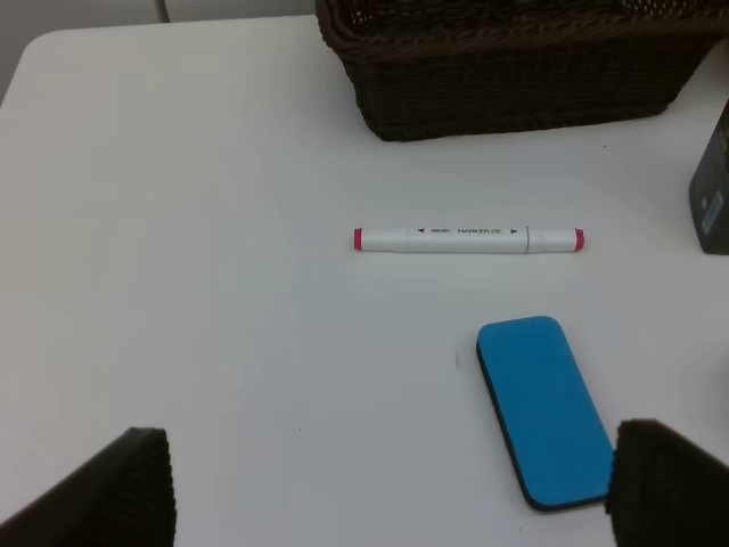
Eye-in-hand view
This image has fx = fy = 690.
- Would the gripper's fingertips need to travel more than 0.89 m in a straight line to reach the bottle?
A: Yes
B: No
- B
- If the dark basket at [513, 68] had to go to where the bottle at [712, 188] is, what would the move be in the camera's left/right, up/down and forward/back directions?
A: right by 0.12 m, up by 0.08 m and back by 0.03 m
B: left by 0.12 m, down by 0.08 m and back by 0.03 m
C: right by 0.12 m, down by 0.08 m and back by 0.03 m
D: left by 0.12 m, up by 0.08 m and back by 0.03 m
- C
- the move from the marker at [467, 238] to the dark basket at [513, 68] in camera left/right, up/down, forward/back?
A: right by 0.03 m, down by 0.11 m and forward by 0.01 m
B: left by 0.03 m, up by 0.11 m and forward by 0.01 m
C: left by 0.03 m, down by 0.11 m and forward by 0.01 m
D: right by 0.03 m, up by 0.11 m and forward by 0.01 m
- D
